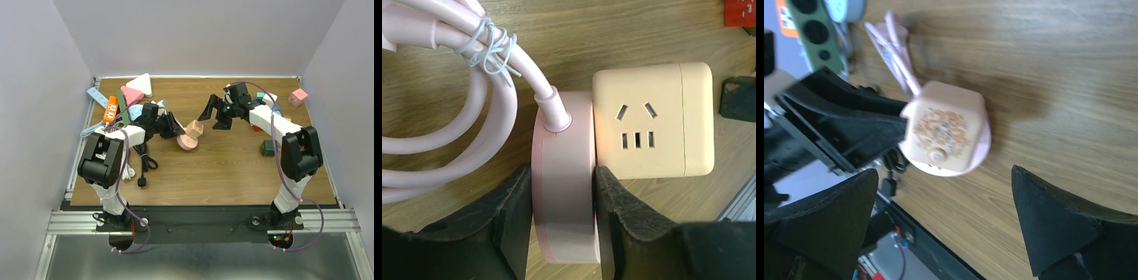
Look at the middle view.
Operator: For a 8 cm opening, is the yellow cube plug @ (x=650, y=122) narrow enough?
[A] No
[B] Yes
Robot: B
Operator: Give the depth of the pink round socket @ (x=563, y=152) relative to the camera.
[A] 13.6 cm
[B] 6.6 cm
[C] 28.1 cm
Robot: A
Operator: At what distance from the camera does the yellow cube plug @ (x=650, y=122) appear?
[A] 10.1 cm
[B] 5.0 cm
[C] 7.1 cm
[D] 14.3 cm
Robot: D
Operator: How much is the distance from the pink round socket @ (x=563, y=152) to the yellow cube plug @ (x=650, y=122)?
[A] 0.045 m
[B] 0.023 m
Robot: A
